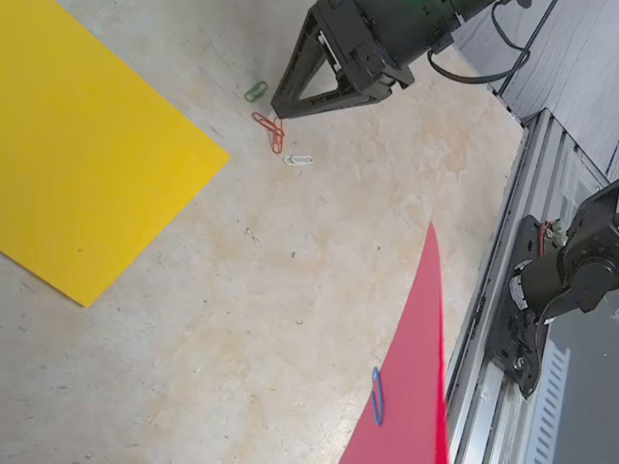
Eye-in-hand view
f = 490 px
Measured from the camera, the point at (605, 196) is 15.0 inches away.
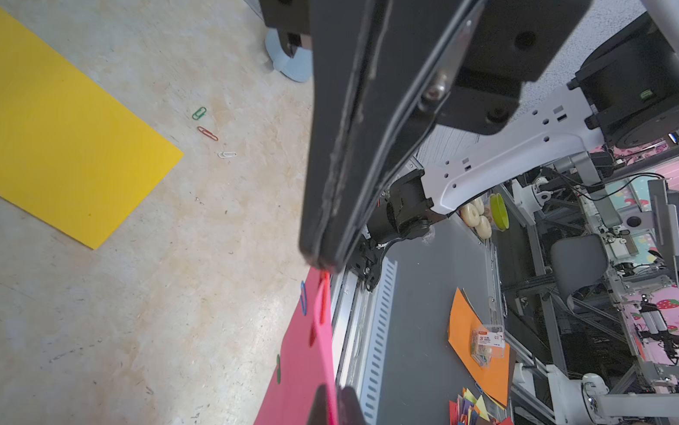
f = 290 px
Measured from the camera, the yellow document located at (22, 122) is 10.3 inches away.
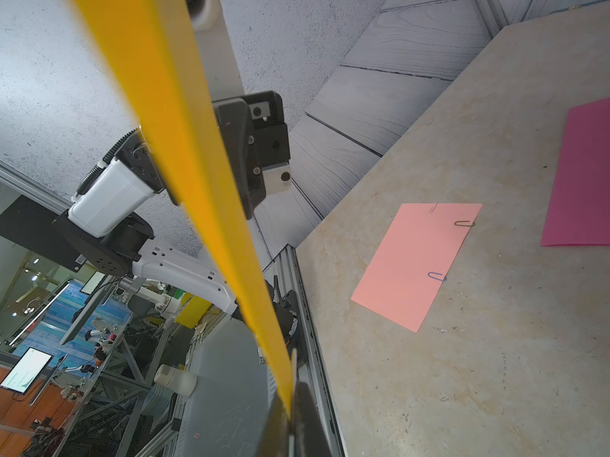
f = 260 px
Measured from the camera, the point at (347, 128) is 26.0 inches away.
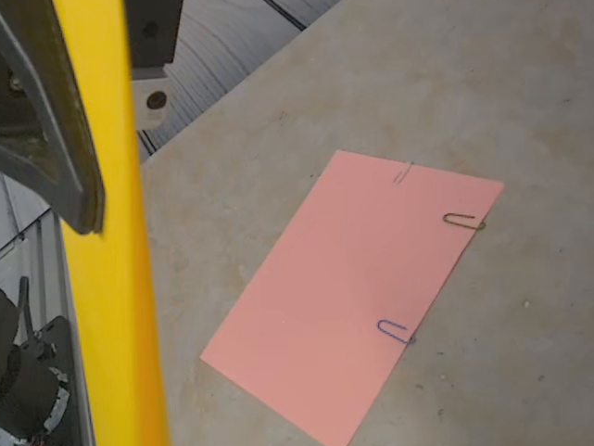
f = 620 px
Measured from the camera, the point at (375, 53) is 24.0 inches away.
